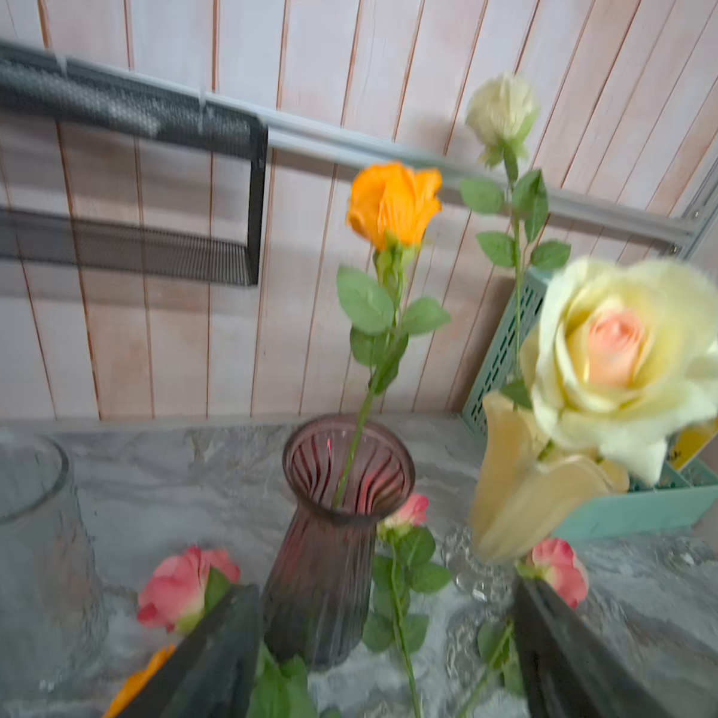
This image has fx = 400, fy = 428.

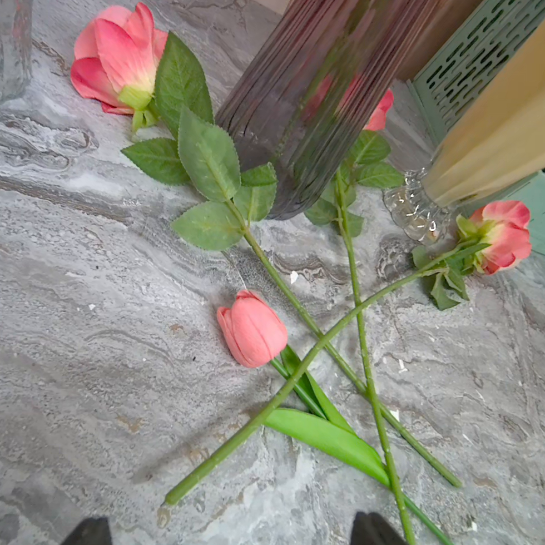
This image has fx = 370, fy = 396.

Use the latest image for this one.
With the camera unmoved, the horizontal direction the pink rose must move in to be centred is right.
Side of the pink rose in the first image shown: left.
